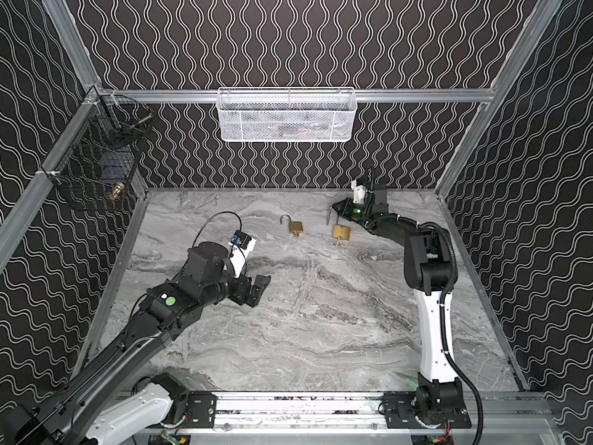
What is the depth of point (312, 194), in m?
1.220
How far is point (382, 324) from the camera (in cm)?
89.7
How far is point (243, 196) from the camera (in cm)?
121.3
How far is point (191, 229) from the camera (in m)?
1.109
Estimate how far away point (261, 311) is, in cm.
92.4
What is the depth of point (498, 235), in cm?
94.1
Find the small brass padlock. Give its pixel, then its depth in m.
(295, 228), 1.110 m
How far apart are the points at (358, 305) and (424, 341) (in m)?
0.263
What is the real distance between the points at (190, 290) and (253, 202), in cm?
67.4
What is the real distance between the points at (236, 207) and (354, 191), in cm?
43.3
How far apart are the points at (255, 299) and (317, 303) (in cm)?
32.9
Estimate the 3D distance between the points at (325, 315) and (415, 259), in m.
0.346
